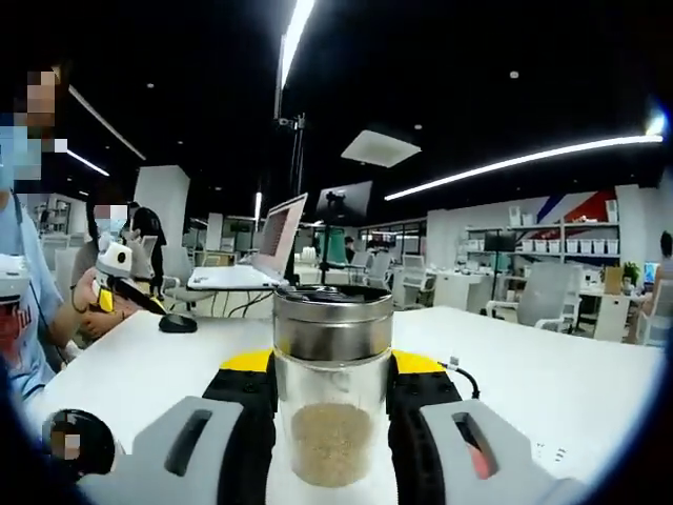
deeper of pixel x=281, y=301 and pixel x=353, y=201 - pixel x=353, y=201
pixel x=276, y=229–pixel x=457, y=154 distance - 3.33 m
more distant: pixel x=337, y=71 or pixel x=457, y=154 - pixel x=457, y=154
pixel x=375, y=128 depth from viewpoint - 2.58 m
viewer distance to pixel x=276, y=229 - 0.73 m
